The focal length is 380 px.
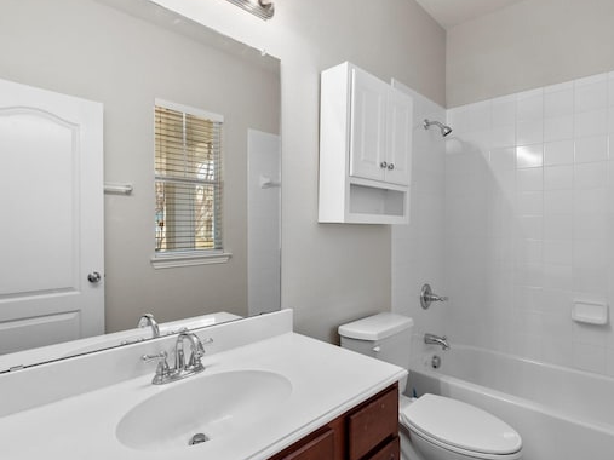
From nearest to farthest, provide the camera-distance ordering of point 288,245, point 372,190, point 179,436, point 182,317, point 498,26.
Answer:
point 179,436, point 182,317, point 288,245, point 372,190, point 498,26

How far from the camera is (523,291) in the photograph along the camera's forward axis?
238 centimetres

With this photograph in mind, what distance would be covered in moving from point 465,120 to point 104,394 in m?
2.57

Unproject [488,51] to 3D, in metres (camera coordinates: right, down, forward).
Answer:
(1.19, -1.17, 2.51)

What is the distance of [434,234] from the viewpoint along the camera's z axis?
2.56m

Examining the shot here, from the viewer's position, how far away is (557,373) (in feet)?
7.28

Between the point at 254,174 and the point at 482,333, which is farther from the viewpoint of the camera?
the point at 482,333

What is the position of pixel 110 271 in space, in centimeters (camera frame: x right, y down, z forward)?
(-54, 11, 105)

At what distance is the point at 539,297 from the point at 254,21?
2182 millimetres

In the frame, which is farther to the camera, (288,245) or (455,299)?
(455,299)

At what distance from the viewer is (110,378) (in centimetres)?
101

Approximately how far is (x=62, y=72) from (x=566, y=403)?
108 inches

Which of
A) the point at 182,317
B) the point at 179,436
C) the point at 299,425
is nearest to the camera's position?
the point at 299,425

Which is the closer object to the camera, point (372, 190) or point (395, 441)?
point (395, 441)

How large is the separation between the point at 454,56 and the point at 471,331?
189 centimetres

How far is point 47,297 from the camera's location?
944 millimetres

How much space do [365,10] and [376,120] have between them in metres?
0.68

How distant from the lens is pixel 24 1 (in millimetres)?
890

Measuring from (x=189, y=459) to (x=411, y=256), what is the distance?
1.84m

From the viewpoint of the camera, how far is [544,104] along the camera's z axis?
229 cm

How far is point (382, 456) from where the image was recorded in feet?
3.53

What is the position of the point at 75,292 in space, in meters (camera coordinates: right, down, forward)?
(-0.60, 0.16, 0.99)

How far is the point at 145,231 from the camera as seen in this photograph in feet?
3.64
